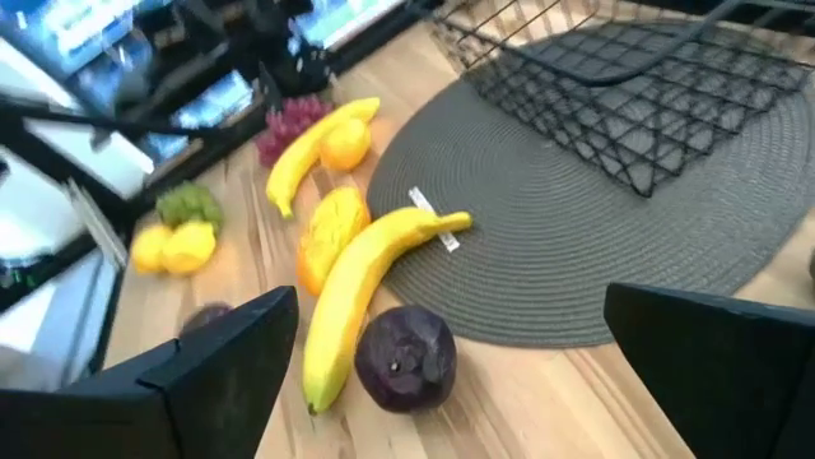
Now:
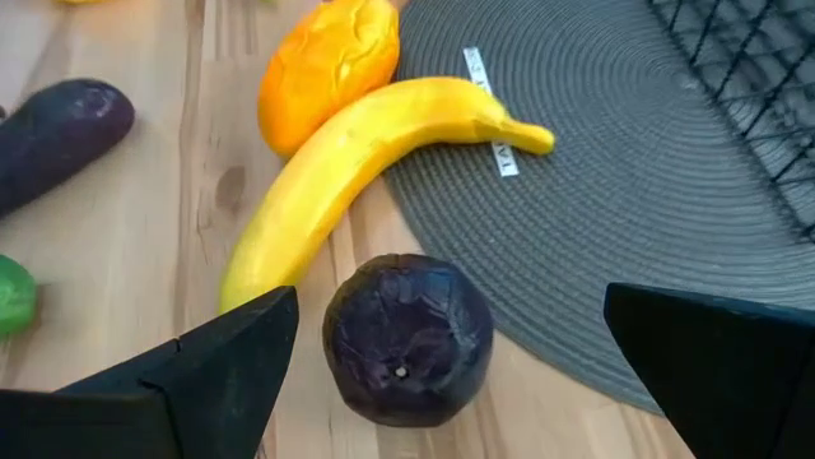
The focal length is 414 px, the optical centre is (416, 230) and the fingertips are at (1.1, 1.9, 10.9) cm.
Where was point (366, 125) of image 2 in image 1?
[355, 256]
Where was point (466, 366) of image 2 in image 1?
[437, 358]
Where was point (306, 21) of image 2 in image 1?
[309, 220]
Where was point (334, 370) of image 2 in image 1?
[367, 388]
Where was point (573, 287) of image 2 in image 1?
[512, 294]
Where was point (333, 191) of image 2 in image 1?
[349, 303]
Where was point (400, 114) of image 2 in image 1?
[373, 241]
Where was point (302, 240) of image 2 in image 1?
[338, 337]
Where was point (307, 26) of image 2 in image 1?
[310, 222]
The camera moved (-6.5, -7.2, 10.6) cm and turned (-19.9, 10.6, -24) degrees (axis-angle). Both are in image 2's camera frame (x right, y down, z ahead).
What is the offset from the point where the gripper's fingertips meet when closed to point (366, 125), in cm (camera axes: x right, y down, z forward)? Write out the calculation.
In image 1: (355, 256)
Lens distortion: small
Without the rotation = (355, 256) rotated by (19.9, -10.6, 24) degrees = (296, 63)
Parallax in x = 296 - 366 = -70 px
Pixels from centre = 296 - 416 = -120 px
Depth = (focal length * move right - pixels from centre * move ahead) / parallax = (414 * (-6.5) - (-120) * 10.6) / (-70) = (-2691 - (-1272)) / (-70) = -1419 / (-70) = 20.3 cm
Right of the camera = (x - centre x) * depth / focal length = (366 - 416) * 20.3 / 414 = -2.5 cm
Down from the camera = (y - centre y) * depth / focal length = (125 - 230) * 20.3 / 414 = -5.1 cm
Offset = (right, down, depth) - fingertips = (-2.5, -5.1, 20.3) - (1.1, 1.9, 10.9) = (-3.6, -7.0, 9.4) cm
Would closing now pinch that exact spot? no
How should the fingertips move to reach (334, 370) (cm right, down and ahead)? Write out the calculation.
In image 1: (367, 388)
Lens distortion: small
Without the rotation = (367, 388) rotated by (19.9, -10.6, 24) degrees = (262, 196)
Parallax in y = 196 - 370 = -174 px
Pixels from centre = 196 - 230 = -34 px
Depth = (focal length * move down - pixels from centre * move ahead) / parallax = (414 * (-7.2) - (-34) * 10.6) / (-174) = (-2980.8 - (-360.4)) / (-174) = -2620.4 / (-174) = 15.1 cm
Right of the camera = (x - centre x) * depth / focal length = (334 - 416) * 15.1 / 414 = -3.0 cm
Down from the camera = (y - centre y) * depth / focal length = (370 - 230) * 15.1 / 414 = 5.1 cm
Offset = (right, down, depth) - fingertips = (-3.0, 5.1, 15.1) - (1.1, 1.9, 10.9) = (-4.1, 3.2, 4.2) cm
Would closing now pinch that exact spot? no
